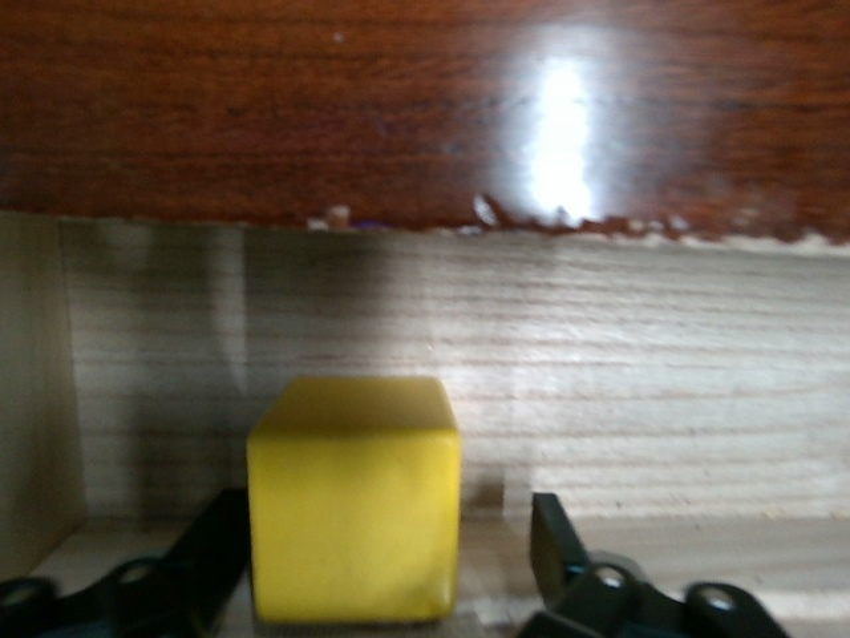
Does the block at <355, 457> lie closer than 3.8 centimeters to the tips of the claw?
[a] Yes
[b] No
b
